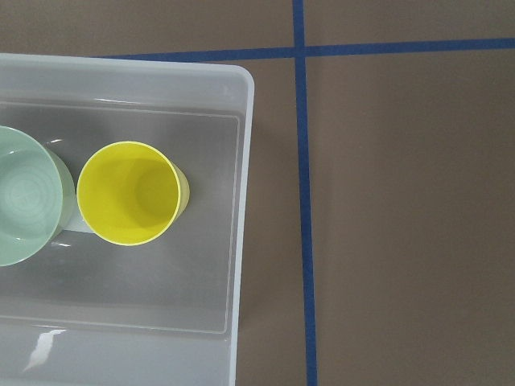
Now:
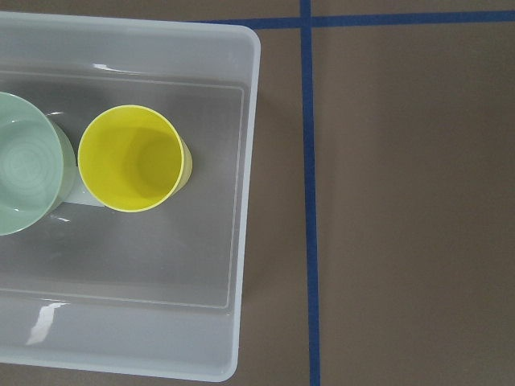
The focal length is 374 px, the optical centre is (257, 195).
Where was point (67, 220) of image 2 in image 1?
[67, 245]
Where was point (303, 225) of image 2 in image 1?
[300, 250]
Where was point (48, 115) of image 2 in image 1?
[47, 144]
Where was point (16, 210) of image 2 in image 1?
[17, 239]
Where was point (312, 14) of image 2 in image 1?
[306, 44]
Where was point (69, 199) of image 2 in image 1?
[69, 226]
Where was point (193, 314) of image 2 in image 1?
[192, 340]
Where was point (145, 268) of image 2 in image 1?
[144, 294]
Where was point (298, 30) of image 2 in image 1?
[293, 59]
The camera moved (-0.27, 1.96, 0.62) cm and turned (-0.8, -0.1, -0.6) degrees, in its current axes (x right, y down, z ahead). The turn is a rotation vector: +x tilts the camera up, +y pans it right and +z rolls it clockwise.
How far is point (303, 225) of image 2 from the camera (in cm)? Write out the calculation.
In image 1: (300, 250)
Lens distortion: small
With the camera's turn undone = (300, 250) rotated by (0.8, 0.1, 0.6) degrees = (300, 245)
Shift in y = 245 - 225 = 20 px
Pixels from centre = 245 - 195 = 50 px
Depth = (focal length · move down - pixels from centre · move ahead) / shift = (374 · 1.96 - 50 · 0.62) / 20 = (733.04 - 31) / 20 = 702.04 / 20 = 35.1 cm
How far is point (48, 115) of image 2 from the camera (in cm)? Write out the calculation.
In image 1: (47, 144)
Lens distortion: small
With the camera's turn undone = (47, 144) rotated by (0.8, 0.1, 0.6) degrees = (48, 137)
Shift in y = 137 - 115 = 22 px
Pixels from centre = 137 - 195 = -58 px
Depth = (focal length · move down - pixels from centre · move ahead) / shift = (374 · 1.96 - (-58) · 0.62) / 22 = (733.04 - (-35.96)) / 22 = 769 / 22 = 35.0 cm
